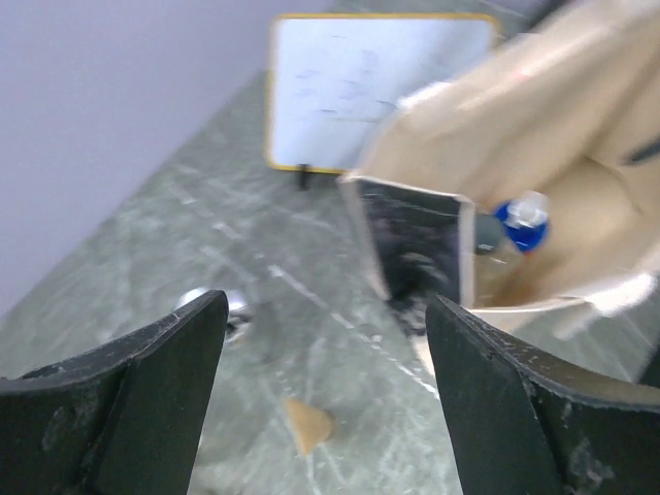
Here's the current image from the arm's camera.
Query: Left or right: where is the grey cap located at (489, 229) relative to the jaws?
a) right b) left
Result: a) right
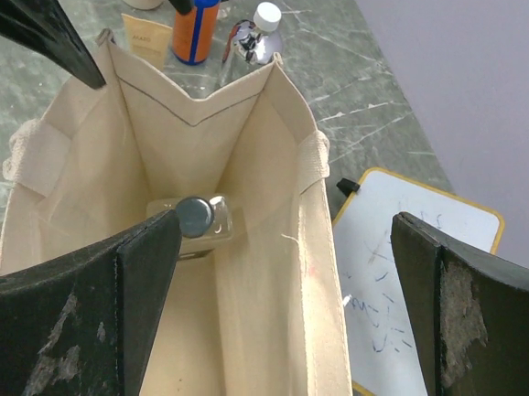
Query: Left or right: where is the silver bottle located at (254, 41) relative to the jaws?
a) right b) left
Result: b) left
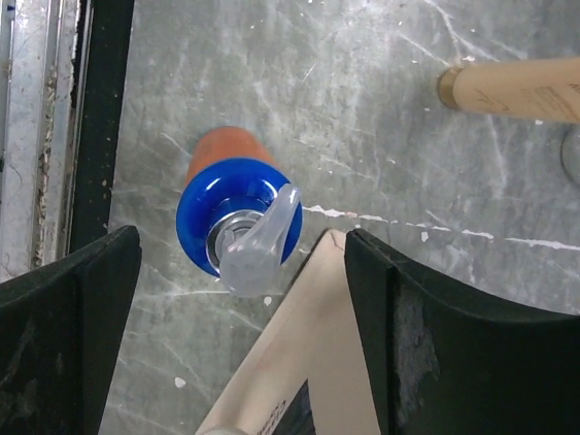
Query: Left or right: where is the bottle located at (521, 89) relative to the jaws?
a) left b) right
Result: b) right
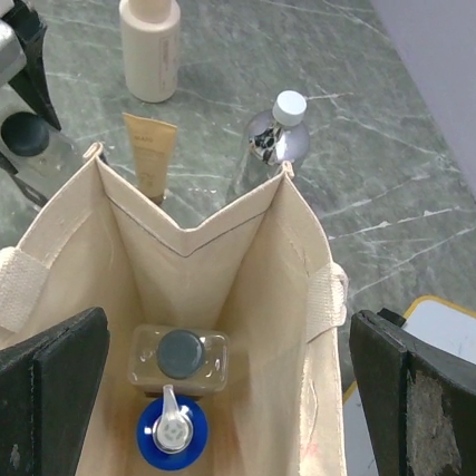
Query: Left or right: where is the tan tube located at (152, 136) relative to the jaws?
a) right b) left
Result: b) left
